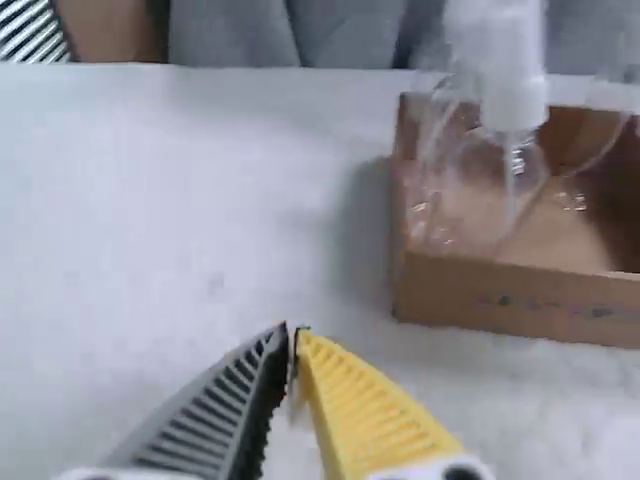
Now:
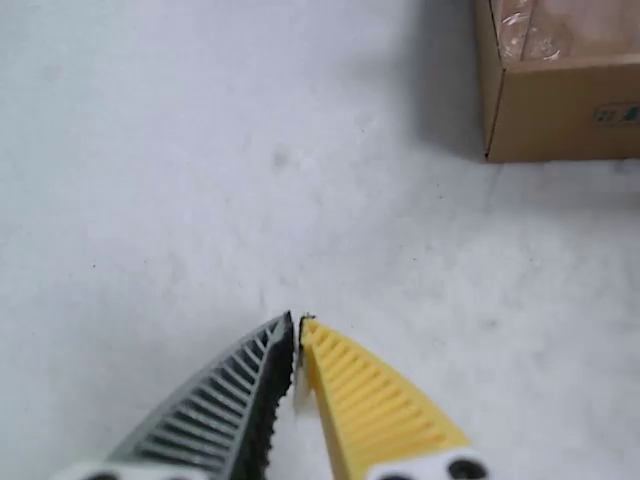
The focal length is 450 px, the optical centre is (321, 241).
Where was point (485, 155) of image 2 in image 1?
[392, 312]
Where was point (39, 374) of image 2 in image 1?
out of view
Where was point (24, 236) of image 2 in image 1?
out of view
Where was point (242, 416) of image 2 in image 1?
on the gripper
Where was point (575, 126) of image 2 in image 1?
[463, 300]
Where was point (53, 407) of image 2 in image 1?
out of view
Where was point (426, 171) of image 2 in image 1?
[343, 319]
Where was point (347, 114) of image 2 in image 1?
[280, 258]
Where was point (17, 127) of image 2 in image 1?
out of view
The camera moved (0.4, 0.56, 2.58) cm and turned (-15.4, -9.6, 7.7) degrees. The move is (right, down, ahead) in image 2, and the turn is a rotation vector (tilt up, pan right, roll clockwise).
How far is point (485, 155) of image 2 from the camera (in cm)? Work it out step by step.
Match in image 1: (392, 312)
Lens distortion: small
Without the rotation = (392, 312) rotated by (15.4, 9.6, -7.7) degrees = (473, 175)
Disparity in y = 175 − 155 = 20 px
Pixels from centre = 175 − 241 = -66 px
Depth = (focal length × move down − pixels from centre × move ahead) / disparity = (450 × 0.56 − (-66) × 2.58) / 20 = (252 − (-170.28)) / 20 = 422.28 / 20 = 21.1 cm
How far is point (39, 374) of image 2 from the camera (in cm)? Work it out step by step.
Match in image 1: out of view, so can't triangulate
Depth by eye ≈ 20.0 cm
